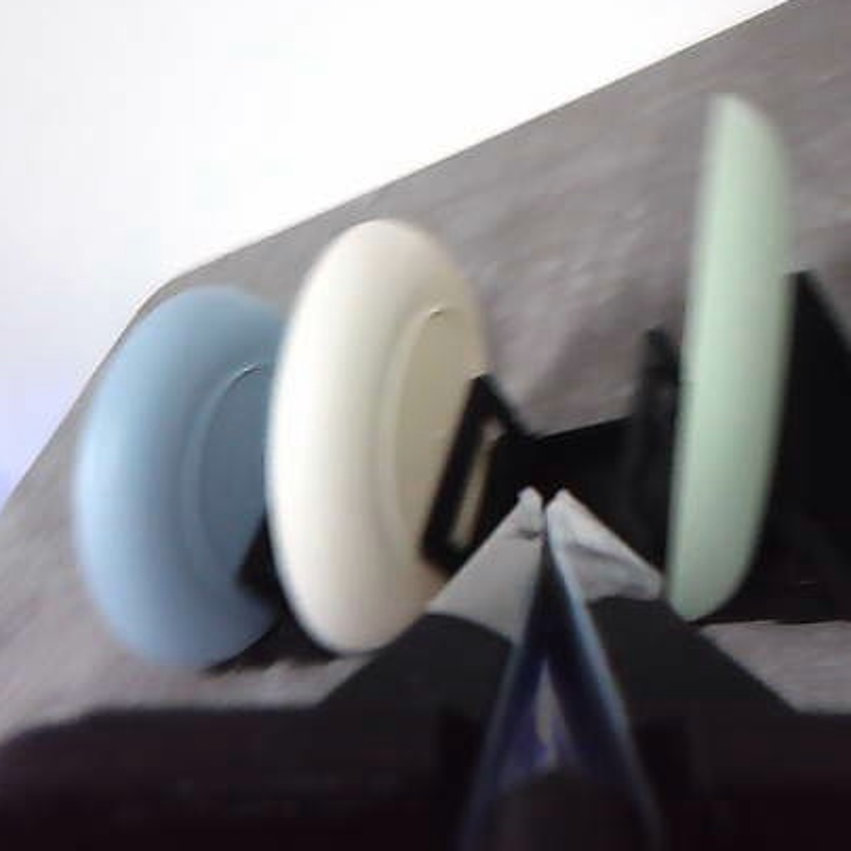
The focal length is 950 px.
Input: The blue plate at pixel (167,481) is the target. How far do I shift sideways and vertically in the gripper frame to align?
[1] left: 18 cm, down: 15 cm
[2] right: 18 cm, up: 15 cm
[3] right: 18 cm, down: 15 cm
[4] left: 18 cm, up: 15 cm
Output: [1] left: 18 cm, down: 15 cm
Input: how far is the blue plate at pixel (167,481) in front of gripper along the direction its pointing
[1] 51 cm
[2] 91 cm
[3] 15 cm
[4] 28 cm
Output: [4] 28 cm
